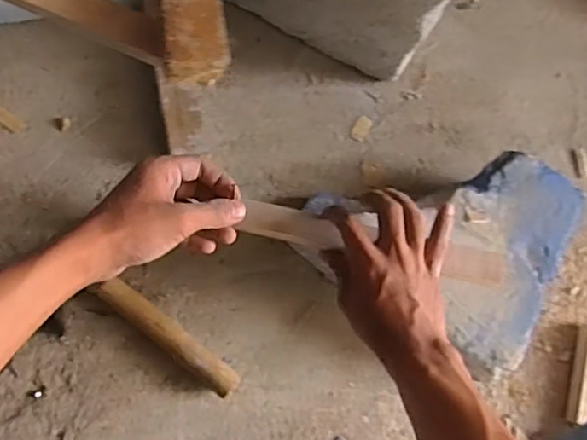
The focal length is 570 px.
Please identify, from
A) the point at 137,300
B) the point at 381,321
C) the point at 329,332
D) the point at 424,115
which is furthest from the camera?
the point at 424,115

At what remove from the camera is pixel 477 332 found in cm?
59.5

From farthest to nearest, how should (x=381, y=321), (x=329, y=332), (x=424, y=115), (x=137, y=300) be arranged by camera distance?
(x=424, y=115) → (x=329, y=332) → (x=137, y=300) → (x=381, y=321)

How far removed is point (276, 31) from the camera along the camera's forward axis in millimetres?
679

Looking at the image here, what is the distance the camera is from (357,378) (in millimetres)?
638

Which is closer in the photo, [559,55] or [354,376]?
[354,376]

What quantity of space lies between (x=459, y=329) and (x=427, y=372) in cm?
15.4

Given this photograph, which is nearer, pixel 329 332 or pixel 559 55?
pixel 329 332

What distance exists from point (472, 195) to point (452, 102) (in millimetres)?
146

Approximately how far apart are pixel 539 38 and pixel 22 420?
72.2 centimetres

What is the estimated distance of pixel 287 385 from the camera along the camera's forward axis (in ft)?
2.023

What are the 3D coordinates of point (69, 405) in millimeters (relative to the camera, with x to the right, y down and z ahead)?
(-230, 191, 557)

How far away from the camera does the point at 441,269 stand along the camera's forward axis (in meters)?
0.545

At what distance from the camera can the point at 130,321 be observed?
1.863 ft

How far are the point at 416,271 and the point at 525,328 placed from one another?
15.3cm

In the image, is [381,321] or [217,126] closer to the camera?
[381,321]

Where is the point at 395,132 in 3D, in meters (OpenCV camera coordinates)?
(0.105, -0.100, 0.691)

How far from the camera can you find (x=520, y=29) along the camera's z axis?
2.455 ft

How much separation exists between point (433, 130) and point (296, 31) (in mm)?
192

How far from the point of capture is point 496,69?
735 mm

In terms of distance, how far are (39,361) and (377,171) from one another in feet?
1.382

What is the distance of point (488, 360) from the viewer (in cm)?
59.7

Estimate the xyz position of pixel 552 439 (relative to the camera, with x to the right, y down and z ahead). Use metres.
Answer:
(0.248, 0.221, 0.670)
